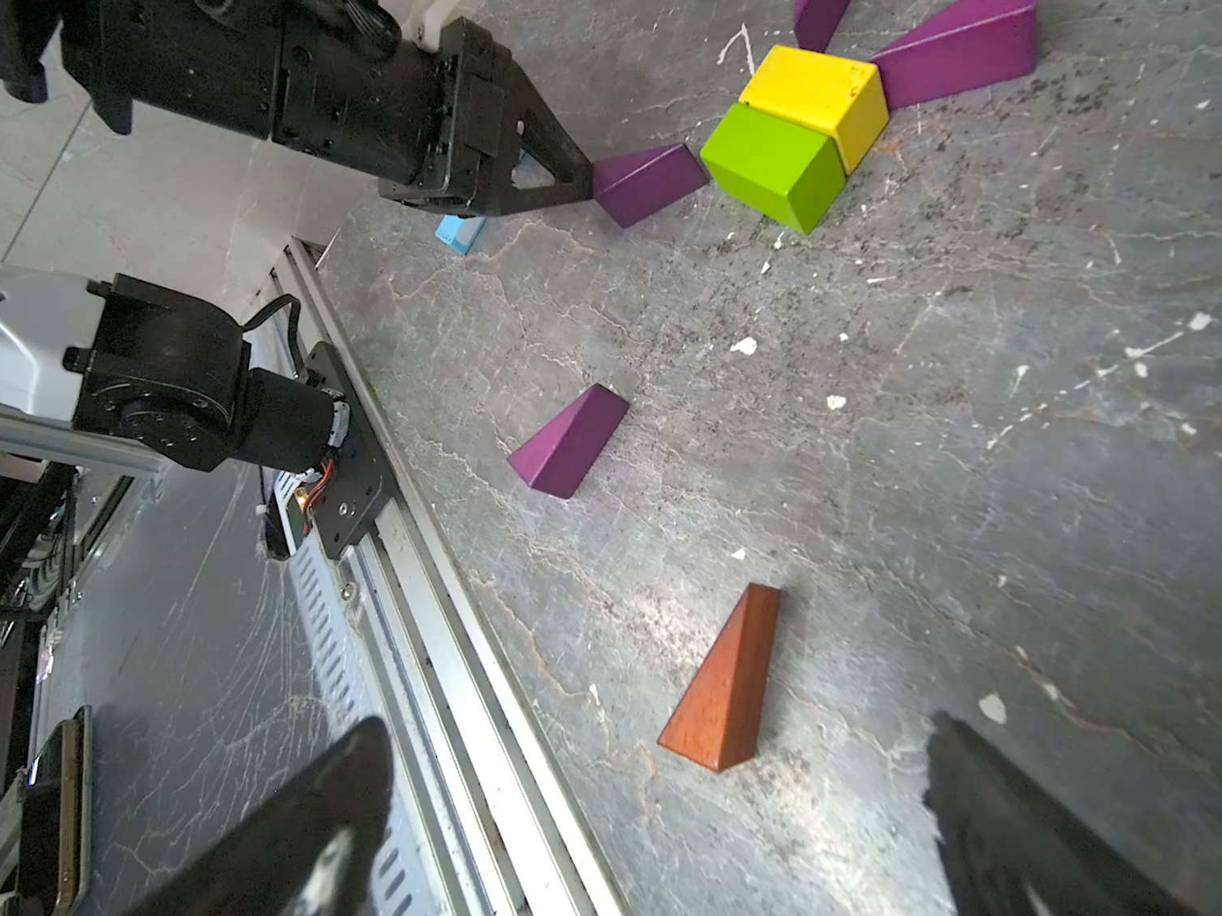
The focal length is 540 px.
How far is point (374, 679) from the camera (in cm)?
32.1
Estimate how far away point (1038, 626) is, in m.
0.170
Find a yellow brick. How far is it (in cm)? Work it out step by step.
Pixel: (813, 88)
Endpoints: (767, 56), (880, 132)
Apparent span = √((880 − 767)² + (132 − 56)²) = 136 px
Actual span ≈ 6.4 cm
Distance from the camera = focal length × actual span / apparent span = 540 × 6.4 / 136 = 25.4 cm
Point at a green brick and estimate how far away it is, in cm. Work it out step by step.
Pixel: (770, 159)
Endpoints: (715, 132), (835, 196)
Apparent span = √((835 − 715)² + (196 − 132)²) = 136 px
Actual span ≈ 6.5 cm
Distance from the camera = focal length × actual span / apparent span = 540 × 6.5 / 136 = 25.8 cm
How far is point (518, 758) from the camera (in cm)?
25.8
